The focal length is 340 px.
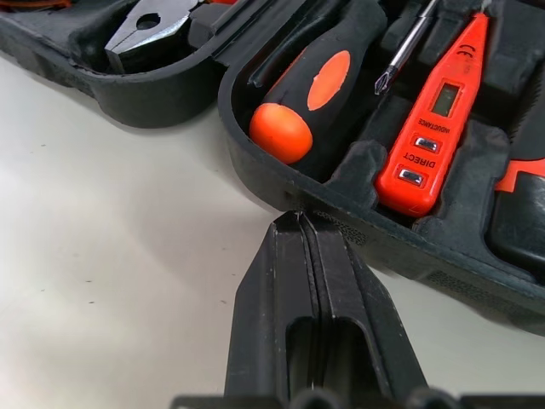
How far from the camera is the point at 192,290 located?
99 millimetres

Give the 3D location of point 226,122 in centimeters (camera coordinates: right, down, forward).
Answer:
(-1.3, -2.4, 9.4)

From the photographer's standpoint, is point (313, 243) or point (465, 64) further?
point (465, 64)

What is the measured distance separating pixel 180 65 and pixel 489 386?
0.429 ft

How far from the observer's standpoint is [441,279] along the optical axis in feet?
0.297

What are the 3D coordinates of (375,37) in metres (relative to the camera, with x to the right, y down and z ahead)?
(0.037, -0.062, 0.120)

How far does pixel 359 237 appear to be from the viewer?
9.1cm

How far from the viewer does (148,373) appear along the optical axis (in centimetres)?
8.9

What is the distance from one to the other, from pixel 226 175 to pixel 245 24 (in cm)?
5.3

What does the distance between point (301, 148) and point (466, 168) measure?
48 mm

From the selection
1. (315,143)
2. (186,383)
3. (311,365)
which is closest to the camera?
(311,365)

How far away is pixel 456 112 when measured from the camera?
103 millimetres

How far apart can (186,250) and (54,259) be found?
40 mm

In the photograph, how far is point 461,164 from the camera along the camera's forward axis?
9.7 cm

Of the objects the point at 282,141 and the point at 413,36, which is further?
the point at 413,36

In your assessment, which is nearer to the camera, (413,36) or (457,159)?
(457,159)

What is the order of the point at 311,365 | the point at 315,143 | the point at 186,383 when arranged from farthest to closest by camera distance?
the point at 315,143 > the point at 186,383 > the point at 311,365

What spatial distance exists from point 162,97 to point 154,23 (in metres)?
0.034

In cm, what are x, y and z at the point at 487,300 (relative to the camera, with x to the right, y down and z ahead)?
(5.7, 2.5, 8.8)

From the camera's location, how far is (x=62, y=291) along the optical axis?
0.098 m

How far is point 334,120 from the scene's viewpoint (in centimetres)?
11.2

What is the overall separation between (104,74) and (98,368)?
8.8cm

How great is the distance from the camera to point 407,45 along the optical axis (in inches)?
4.64
